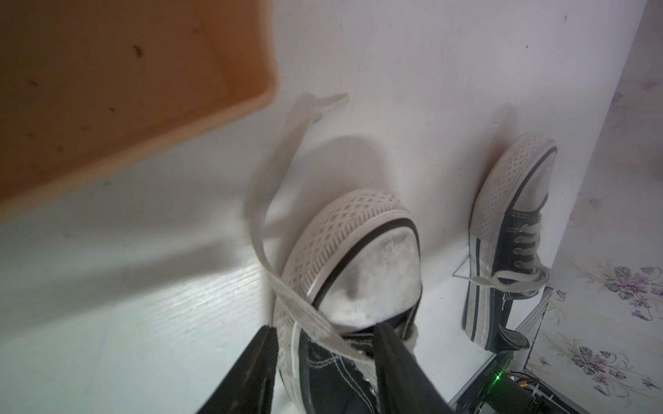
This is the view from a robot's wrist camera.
Where does the sneaker located at (507, 272) sit laterally compared with the fingertips? (Unit: centimetres) Roughly is fine. Leave out the unit. Positive means left. Answer: -17
I need the approach-axis distance from the fingertips to the sneaker located at (507, 272). (Unit: centimetres) Roughly is fine. Leave out the unit. Answer: 11
